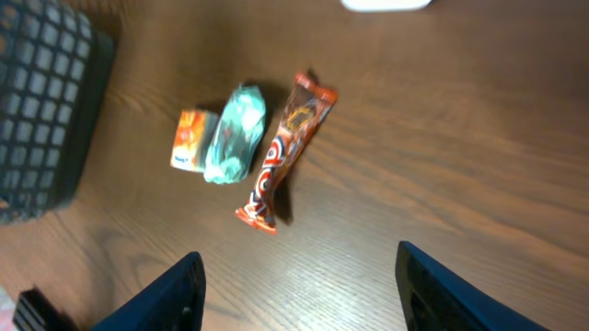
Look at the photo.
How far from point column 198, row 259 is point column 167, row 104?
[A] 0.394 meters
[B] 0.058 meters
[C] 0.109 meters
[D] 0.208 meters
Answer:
A
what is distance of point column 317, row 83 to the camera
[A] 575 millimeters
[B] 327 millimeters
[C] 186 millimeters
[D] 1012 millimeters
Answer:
B
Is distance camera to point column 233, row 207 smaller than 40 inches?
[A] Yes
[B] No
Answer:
A
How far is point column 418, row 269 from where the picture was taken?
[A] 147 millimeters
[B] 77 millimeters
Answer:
B
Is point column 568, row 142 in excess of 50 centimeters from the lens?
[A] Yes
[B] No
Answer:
B
